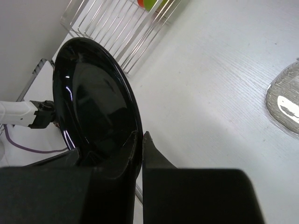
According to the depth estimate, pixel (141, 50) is 566 mm from the camera.
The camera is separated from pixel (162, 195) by 30 mm.
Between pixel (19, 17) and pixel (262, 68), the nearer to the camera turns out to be pixel (262, 68).
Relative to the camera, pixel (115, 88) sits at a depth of 171 mm.
